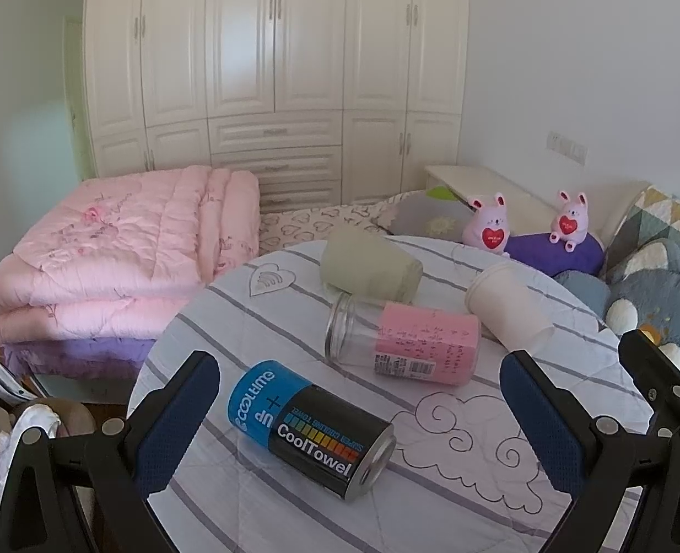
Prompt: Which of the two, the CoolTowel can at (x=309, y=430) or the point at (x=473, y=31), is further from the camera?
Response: Farther: the point at (x=473, y=31)

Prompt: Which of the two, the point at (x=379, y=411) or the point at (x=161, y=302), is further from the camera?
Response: Farther: the point at (x=161, y=302)

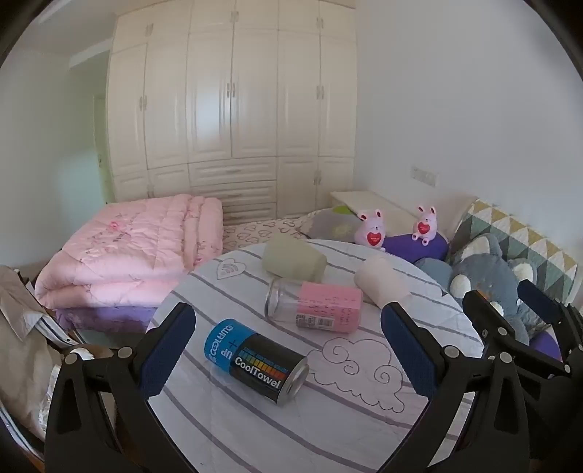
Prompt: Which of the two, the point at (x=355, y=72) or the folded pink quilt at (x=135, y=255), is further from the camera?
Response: Farther: the point at (x=355, y=72)

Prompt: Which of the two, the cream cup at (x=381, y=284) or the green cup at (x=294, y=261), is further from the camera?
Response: Farther: the green cup

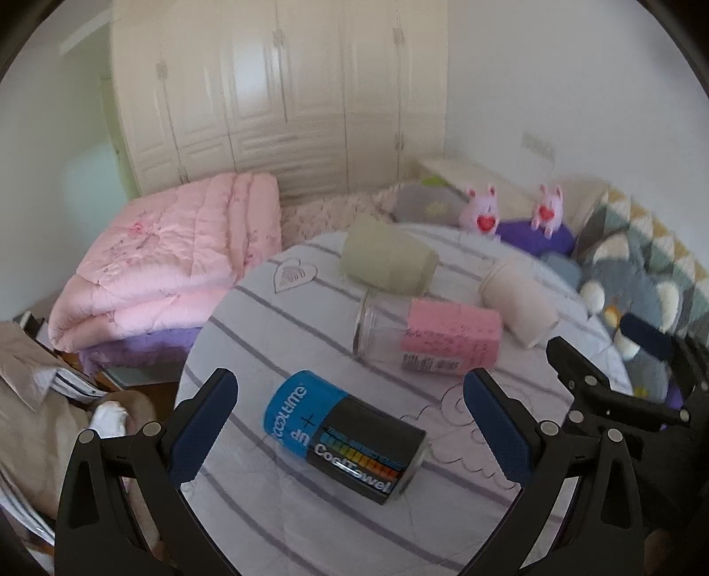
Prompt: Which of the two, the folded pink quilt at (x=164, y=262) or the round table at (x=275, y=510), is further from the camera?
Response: Farther: the folded pink quilt

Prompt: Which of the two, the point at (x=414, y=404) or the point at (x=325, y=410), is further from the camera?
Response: Farther: the point at (x=414, y=404)

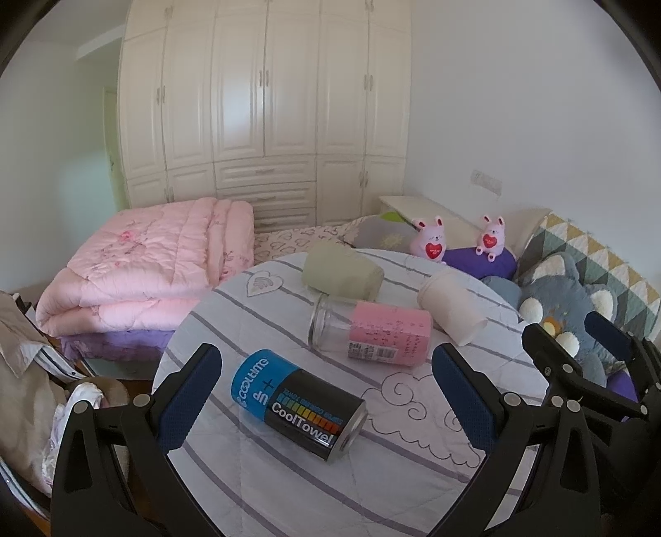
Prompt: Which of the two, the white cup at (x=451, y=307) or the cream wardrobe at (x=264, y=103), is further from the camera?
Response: Farther: the cream wardrobe

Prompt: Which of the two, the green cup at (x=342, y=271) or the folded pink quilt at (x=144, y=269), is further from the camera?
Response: Farther: the folded pink quilt

